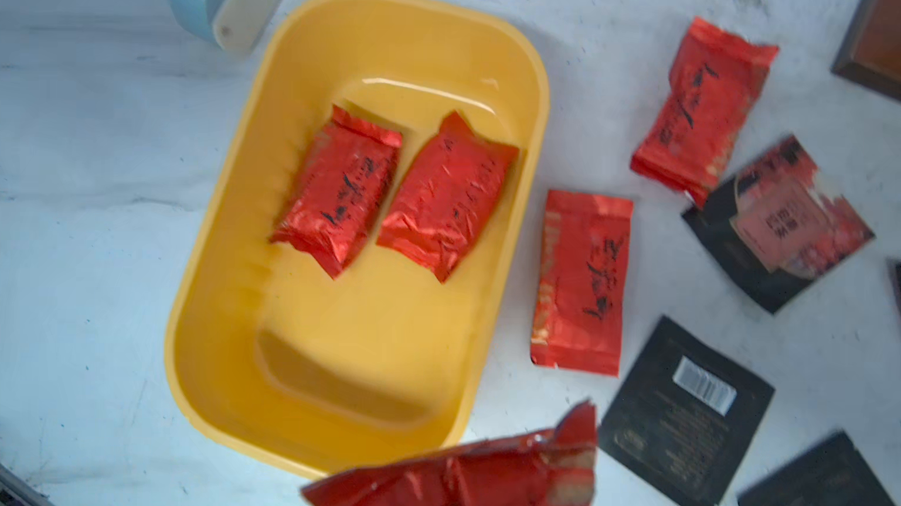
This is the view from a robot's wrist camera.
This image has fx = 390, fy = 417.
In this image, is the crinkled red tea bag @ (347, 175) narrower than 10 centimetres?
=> Yep.
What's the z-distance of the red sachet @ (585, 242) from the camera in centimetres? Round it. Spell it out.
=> Twenty-five centimetres.
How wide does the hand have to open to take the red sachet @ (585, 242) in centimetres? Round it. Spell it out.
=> Five centimetres.
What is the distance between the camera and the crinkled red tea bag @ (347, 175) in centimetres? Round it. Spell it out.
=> Twenty-six centimetres.
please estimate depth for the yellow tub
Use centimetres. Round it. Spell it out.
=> Twenty-six centimetres.
